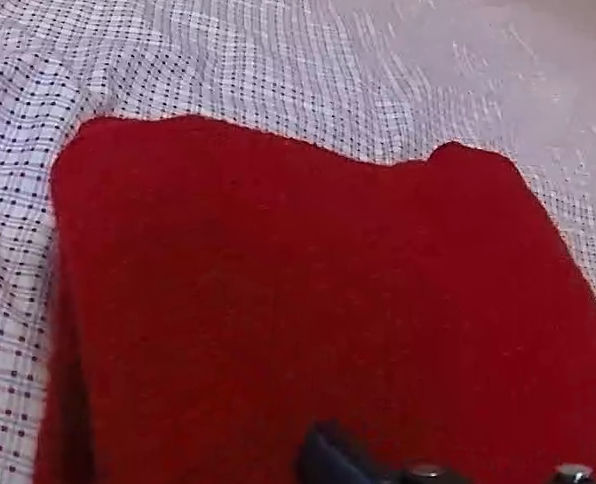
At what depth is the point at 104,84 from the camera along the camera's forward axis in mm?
327

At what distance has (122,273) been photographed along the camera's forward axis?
19.1 cm

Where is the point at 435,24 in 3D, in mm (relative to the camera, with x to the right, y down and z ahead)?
(139, -208, 602)

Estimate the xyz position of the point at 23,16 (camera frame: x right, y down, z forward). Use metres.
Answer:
(-0.153, -0.134, 0.340)

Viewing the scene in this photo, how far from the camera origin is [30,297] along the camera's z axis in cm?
23.0

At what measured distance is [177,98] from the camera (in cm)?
34.8

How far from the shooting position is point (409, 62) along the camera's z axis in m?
0.513

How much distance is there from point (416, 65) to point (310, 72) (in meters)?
0.125

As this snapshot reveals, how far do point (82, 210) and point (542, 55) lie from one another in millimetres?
609

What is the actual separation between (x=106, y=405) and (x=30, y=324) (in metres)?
0.079

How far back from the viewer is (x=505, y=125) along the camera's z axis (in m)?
0.506

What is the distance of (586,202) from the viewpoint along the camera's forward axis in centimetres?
47.9

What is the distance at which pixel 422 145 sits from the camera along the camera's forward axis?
0.426 meters

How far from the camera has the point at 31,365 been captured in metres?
0.213

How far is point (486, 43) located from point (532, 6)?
0.811ft

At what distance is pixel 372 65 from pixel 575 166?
0.621 feet

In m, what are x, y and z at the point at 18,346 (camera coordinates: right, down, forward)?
(-0.098, 0.037, 0.214)
